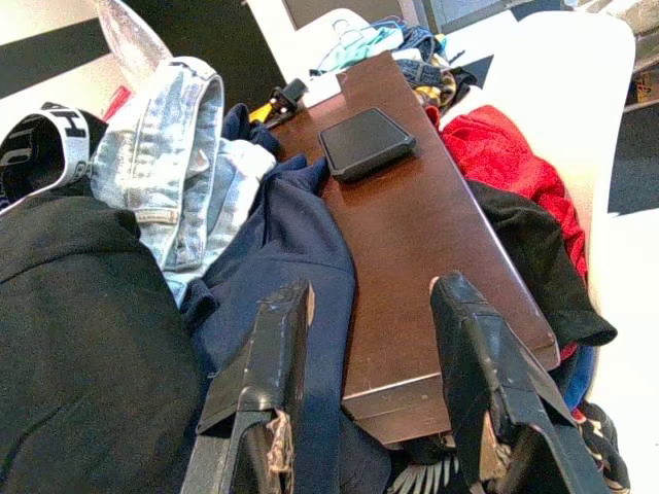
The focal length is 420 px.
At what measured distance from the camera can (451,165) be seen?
0.30 metres

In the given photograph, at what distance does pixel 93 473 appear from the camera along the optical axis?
152 millimetres

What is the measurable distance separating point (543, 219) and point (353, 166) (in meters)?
0.15

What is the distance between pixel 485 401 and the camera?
6.9 centimetres

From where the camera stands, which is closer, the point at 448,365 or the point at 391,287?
the point at 448,365

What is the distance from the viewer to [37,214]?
20.2 centimetres

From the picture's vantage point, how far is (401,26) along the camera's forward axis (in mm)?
1190

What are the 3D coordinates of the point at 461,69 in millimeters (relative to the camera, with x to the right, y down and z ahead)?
(359, -491, 1160)

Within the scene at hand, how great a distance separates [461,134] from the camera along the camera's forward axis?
479 mm

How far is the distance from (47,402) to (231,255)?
15.9 cm

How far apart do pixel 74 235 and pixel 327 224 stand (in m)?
0.15

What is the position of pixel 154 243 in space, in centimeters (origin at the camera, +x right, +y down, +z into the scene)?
(-11.7, -0.2, 27.8)

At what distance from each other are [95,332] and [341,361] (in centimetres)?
10.6

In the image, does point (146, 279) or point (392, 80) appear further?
point (392, 80)

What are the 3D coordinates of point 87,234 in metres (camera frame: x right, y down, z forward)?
(-0.117, -0.006, 0.200)

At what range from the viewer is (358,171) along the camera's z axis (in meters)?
0.34

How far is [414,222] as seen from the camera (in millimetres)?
264

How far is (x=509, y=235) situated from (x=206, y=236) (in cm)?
23.2

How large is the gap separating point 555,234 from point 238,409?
308mm

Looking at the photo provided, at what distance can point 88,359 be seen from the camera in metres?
0.17

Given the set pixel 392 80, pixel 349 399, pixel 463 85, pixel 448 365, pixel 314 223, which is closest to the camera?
pixel 448 365

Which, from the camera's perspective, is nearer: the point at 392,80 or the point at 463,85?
the point at 392,80

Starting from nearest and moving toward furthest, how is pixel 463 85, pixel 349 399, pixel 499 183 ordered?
1. pixel 349 399
2. pixel 499 183
3. pixel 463 85
